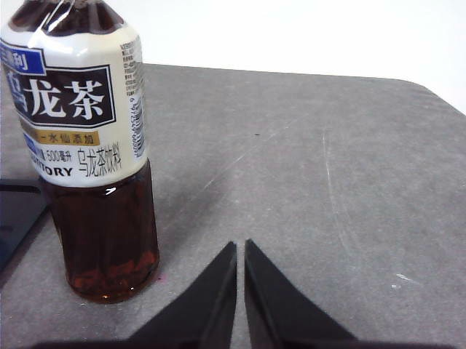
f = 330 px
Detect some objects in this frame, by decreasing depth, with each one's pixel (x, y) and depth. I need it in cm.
black tray: [22, 203], 29.4 cm
brown tea bottle: [73, 68], 13.9 cm

